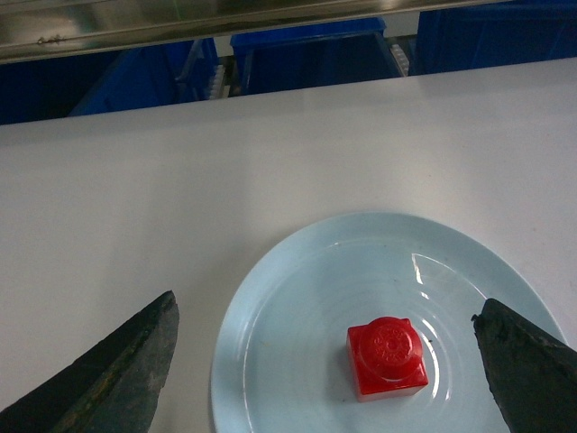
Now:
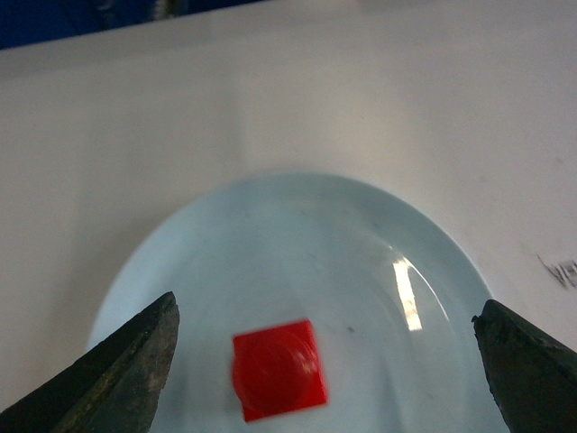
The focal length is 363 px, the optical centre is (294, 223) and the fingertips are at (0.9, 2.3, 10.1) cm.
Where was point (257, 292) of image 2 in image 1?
[350, 306]
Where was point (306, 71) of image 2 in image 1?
[383, 138]
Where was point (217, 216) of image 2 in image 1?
[315, 243]
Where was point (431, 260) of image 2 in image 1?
[495, 288]
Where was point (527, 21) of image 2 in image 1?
[563, 108]
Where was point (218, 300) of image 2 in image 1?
[317, 311]
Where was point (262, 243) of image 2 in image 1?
[352, 267]
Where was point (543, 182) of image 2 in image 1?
out of view
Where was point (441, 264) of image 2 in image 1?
[505, 293]
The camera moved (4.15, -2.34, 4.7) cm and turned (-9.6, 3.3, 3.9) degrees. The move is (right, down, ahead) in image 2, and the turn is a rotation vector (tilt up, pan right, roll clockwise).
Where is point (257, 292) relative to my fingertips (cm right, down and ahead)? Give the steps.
Match in image 1: (350, 306)
Lens distortion: small
With the camera's turn undone = (350, 306) rotated by (9.6, -3.3, -3.9) degrees = (331, 240)
Shift in x = 331 - 257 = 74 px
Pixels from centre = 331 - 294 = 37 px
Depth = (focal length × move right - pixels from centre × move ahead) / shift = (363 × 4.15 - 37 × 4.7) / 74 = (1506.45 - 173.9) / 74 = 1332.55 / 74 = 18.0 cm
Right of the camera = (x - centre x) × depth / focal length = (257 - 294) × 18.0 / 363 = -1.8 cm
Down from the camera = (y - centre y) × depth / focal length = (292 - 223) × 18.0 / 363 = 3.4 cm
Offset = (right, down, depth) - fingertips = (-1.8, 3.4, 18.0) - (0.9, 2.3, 10.1) = (-2.7, 1.1, 7.9) cm
Is that point where the fingertips would close? no
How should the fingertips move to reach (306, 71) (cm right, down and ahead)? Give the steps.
Match in image 1: (383, 138)
Lens distortion: small
With the camera's turn undone = (383, 138) rotated by (9.6, -3.3, -3.9) degrees = (357, 67)
Shift in x = 357 - 306 = 51 px
Pixels from centre = 357 - 294 = 63 px
Depth = (focal length × move right - pixels from centre × move ahead) / shift = (363 × 4.15 - 63 × 4.7) / 51 = (1506.45 - 296.1) / 51 = 1210.35 / 51 = 23.7 cm
Right of the camera = (x - centre x) × depth / focal length = (306 - 294) × 23.7 / 363 = 0.8 cm
Down from the camera = (y - centre y) × depth / focal length = (71 - 223) × 23.7 / 363 = -9.9 cm
Offset = (right, down, depth) - fingertips = (0.8, -9.9, 23.7) - (0.9, 2.3, 10.1) = (-0.1, -12.2, 13.6) cm
Is that point where the fingertips would close? no
